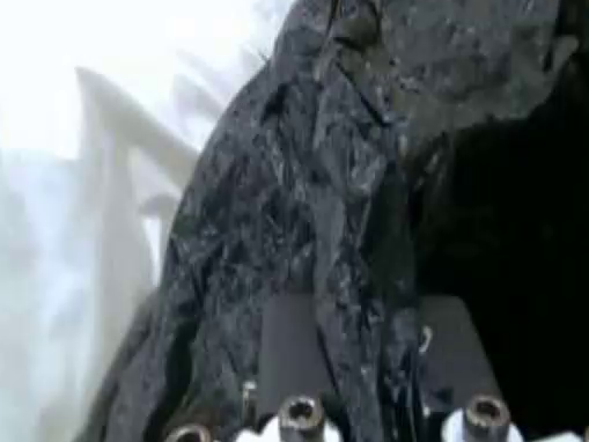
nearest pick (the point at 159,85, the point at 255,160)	The point at 255,160
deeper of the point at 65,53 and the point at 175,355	The point at 65,53
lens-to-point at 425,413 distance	3.7 inches
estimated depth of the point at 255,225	5.4 inches
